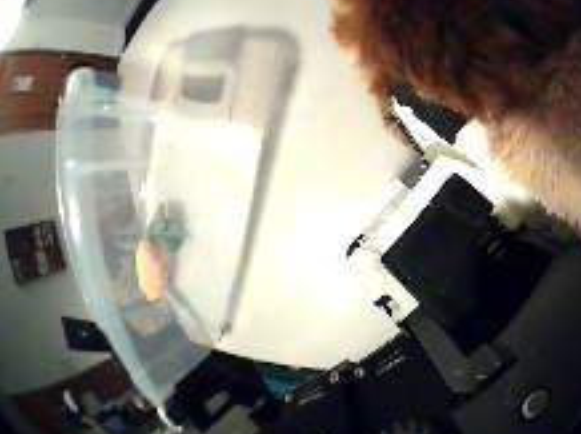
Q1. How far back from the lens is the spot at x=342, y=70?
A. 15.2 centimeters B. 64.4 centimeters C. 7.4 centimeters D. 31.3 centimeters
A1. A. 15.2 centimeters

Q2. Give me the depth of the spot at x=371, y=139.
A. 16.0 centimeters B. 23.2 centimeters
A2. A. 16.0 centimeters

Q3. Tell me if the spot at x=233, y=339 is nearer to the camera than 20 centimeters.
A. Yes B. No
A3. B. No

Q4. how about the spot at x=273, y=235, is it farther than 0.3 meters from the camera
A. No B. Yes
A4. A. No

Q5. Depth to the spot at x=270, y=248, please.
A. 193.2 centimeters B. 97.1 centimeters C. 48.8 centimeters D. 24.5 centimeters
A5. D. 24.5 centimeters

